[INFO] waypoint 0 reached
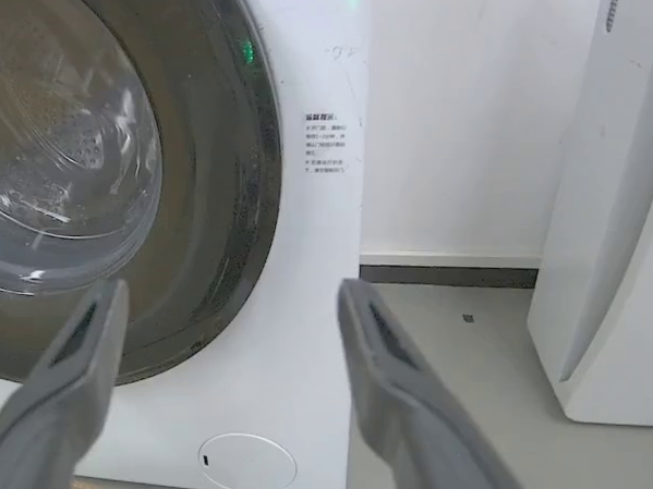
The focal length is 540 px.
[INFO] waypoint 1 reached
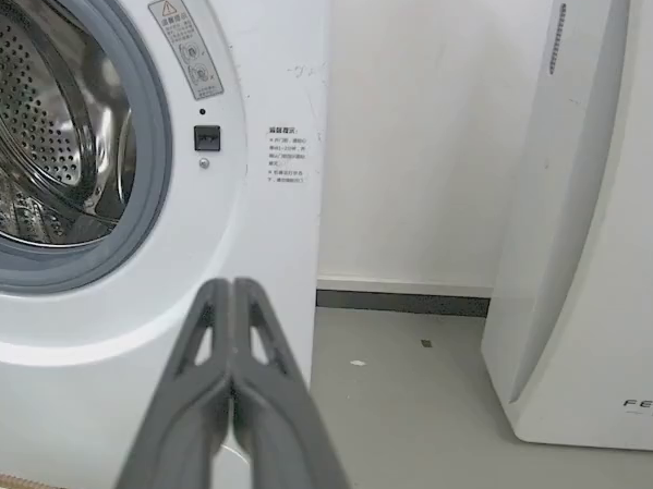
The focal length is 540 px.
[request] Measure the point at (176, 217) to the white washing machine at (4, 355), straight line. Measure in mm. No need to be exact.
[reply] 265 mm
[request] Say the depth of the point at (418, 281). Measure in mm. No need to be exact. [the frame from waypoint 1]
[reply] 1068 mm
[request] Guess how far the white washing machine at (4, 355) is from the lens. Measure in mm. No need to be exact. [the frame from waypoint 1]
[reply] 533 mm
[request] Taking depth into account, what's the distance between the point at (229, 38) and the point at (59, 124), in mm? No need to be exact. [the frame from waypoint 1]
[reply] 543 mm
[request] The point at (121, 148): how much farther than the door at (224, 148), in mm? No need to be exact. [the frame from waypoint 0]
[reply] 80 mm
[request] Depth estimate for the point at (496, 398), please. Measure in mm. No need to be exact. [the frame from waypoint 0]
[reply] 837 mm
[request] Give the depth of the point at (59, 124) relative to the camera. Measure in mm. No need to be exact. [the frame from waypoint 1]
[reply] 807 mm
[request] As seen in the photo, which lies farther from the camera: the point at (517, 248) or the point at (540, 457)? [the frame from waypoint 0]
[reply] The point at (517, 248)
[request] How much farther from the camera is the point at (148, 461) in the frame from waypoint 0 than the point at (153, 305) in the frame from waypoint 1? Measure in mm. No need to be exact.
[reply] 92 mm
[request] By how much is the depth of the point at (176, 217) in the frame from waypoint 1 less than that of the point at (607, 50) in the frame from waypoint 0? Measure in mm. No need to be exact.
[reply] 190 mm
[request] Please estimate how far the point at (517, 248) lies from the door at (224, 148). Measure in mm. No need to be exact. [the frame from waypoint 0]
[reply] 770 mm
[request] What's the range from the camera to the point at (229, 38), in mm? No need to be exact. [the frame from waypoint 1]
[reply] 398 mm
